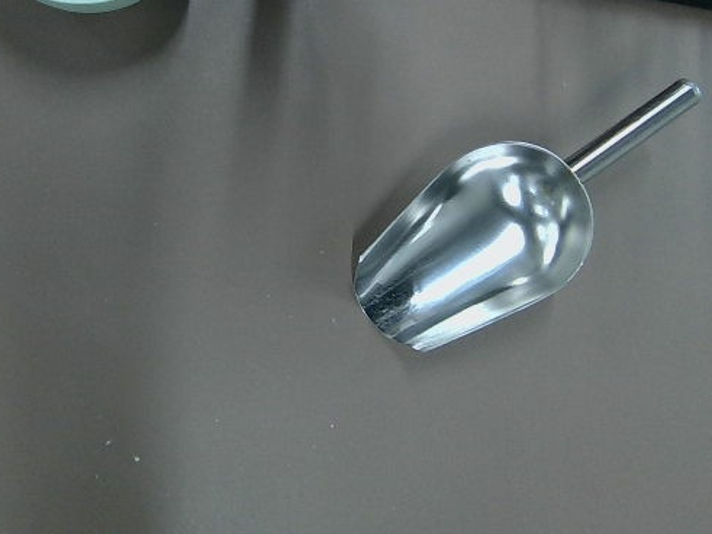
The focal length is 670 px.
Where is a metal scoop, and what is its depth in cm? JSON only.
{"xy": [495, 235], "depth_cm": 41.4}
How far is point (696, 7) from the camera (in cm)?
47.8
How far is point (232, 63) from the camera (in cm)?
43.7
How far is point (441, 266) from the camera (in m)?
0.409
